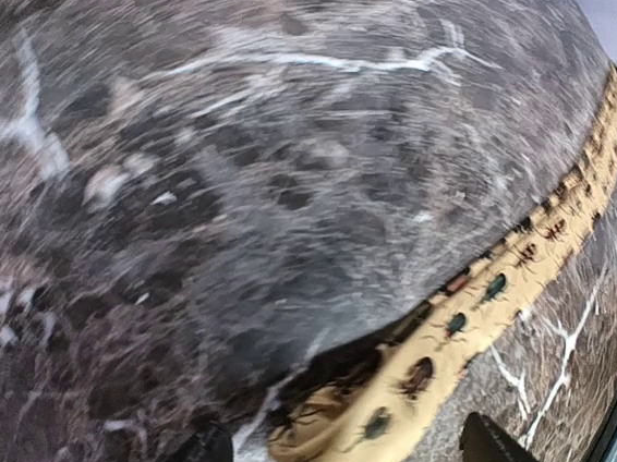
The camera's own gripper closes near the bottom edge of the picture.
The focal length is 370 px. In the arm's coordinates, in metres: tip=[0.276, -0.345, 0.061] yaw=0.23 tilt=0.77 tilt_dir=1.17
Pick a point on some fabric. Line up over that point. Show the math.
Fabric: pixel (342, 441)
Spot straight below the gripper: (301, 413)
Gap right in the image ≈ 0.009 m
Gap up in the image ≈ -0.008 m
Image right, in the arm's axes = (cos(yaw), sin(yaw)) = (cos(0.23), sin(0.23)) = (0.974, 0.228)
Image up, in the arm's axes = (-sin(yaw), cos(yaw)) = (-0.228, 0.974)
Move = gap right × image right + gap up × image up = 0.009 × (0.974, 0.228) + (-0.008) × (-0.228, 0.974) = (0.011, -0.006) m
Target = tip + move = (0.276, -0.345) + (0.011, -0.006) = (0.287, -0.351) m
Length of the move = √(0.011² + (-0.006)²) = 0.013 m
Already lined up (within 0.02 m)? 0.013 < 0.02, so yes
